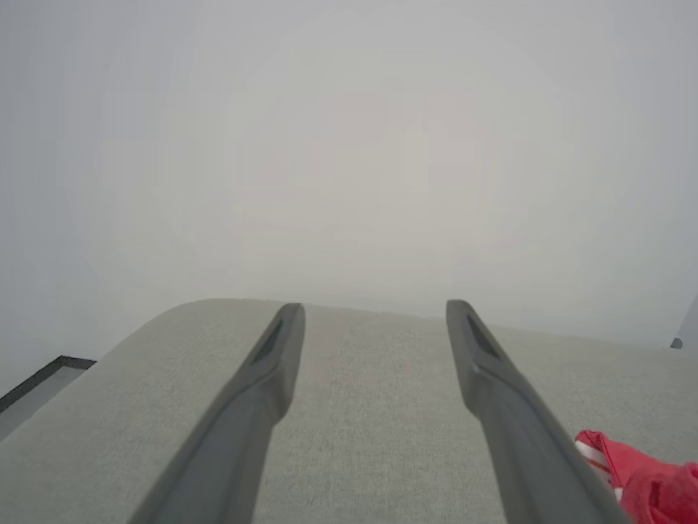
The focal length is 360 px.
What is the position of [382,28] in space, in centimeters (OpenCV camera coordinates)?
(4.7, -34.1, 50.5)

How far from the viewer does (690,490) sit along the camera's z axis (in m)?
0.168

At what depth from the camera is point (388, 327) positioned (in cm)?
44.2

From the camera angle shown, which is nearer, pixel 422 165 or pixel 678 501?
pixel 678 501

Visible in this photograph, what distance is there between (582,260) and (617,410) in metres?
0.412

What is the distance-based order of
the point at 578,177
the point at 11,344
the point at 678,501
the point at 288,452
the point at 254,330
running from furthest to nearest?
the point at 11,344
the point at 578,177
the point at 254,330
the point at 288,452
the point at 678,501

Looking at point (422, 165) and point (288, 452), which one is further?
point (422, 165)

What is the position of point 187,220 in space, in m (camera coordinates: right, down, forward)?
(-0.302, -0.078, 0.693)

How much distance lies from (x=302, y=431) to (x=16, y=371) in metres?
0.815

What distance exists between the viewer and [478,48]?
1.648ft

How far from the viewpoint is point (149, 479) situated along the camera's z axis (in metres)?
0.267

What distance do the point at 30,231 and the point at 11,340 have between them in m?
0.240

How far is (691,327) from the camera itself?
656mm

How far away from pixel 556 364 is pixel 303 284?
47.8 centimetres

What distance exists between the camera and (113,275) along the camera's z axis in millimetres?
763

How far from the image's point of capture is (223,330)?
44.8 cm

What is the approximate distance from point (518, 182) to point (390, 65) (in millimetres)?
293

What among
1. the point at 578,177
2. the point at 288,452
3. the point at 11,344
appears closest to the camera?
the point at 288,452

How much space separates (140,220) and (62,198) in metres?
0.151

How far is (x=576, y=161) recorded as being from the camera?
1.871 feet

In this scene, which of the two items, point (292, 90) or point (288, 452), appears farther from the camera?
point (292, 90)

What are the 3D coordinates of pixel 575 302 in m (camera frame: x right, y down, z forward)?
(0.452, 0.082, 0.677)

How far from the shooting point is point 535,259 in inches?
25.63
